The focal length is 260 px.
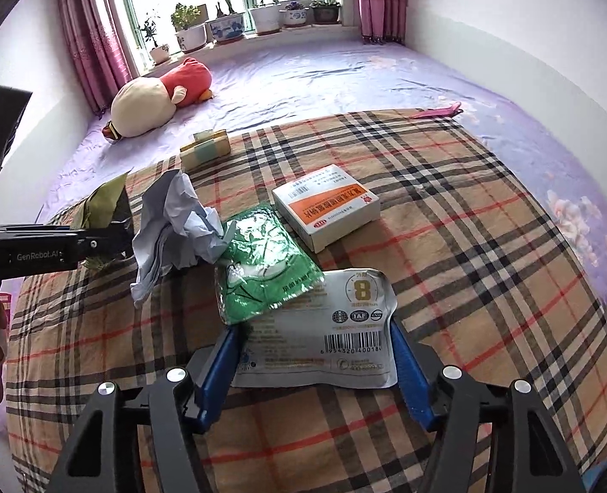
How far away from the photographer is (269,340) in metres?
0.109

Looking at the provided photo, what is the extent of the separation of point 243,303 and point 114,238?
0.120 metres

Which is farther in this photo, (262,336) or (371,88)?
(371,88)

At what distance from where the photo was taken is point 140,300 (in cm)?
10.5

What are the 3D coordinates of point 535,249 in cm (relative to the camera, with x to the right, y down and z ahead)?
(16.5, 0.0, 13.1)

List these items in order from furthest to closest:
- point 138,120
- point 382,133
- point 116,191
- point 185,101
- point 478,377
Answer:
point 185,101 → point 138,120 → point 382,133 → point 116,191 → point 478,377

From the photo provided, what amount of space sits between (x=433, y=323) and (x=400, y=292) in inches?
0.99

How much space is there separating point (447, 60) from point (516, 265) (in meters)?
1.522

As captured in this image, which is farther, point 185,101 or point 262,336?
point 185,101

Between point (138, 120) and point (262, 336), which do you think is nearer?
point (262, 336)

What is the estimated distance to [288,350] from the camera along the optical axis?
0.108 metres

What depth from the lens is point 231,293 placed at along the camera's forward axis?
11.5 cm

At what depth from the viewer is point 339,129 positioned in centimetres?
23.8

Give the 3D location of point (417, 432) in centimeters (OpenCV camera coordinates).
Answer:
(5.1, 8.4, 8.7)

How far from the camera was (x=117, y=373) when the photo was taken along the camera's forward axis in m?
0.117

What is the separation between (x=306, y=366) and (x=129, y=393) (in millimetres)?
76

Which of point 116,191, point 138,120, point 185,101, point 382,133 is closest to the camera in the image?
point 116,191

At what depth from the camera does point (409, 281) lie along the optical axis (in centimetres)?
13.3

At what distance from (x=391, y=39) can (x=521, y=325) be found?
6.332ft

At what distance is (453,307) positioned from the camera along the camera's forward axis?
4.73 inches

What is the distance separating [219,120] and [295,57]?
775 mm

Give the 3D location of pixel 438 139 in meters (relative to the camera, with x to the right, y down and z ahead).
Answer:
(0.131, -0.107, 0.217)

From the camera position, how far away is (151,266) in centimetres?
11.3
